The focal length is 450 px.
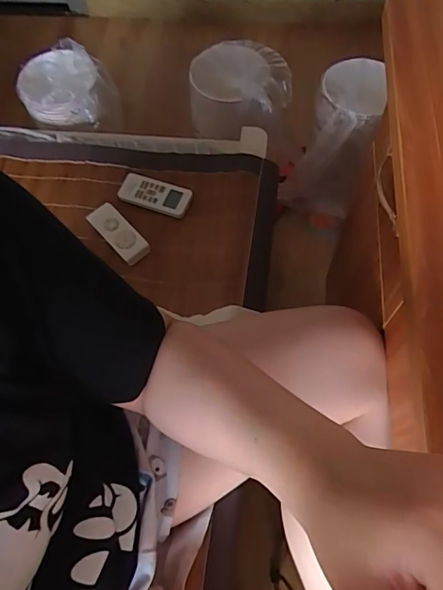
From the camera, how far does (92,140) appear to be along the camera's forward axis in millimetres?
855

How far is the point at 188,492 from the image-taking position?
519 mm

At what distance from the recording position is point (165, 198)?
772 mm

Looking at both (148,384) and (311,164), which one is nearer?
(148,384)

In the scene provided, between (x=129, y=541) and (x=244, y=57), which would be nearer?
(x=129, y=541)

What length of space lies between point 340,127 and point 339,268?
13.52 inches

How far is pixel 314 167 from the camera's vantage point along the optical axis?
3.004 ft

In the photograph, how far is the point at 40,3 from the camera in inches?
59.20

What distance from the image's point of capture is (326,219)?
3.489 feet

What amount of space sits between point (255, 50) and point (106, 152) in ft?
1.171

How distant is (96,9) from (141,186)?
1009 millimetres

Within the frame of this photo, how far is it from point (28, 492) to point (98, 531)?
10.7 centimetres

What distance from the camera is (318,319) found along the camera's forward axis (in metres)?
0.509

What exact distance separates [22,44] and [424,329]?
161.6cm

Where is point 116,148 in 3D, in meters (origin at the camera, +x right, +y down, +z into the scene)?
(-0.198, -0.276, 0.842)

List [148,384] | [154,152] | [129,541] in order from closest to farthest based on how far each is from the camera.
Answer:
[148,384], [129,541], [154,152]

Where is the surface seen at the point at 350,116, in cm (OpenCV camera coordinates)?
(24.3, -33.7, 84.4)

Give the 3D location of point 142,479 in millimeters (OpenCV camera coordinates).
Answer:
(-82, 192, 465)

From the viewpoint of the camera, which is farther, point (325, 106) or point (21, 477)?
point (325, 106)

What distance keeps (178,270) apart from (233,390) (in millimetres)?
457

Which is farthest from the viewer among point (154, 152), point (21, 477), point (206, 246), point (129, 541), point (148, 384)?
point (154, 152)

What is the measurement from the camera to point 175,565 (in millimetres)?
557

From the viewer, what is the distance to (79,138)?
2.807ft
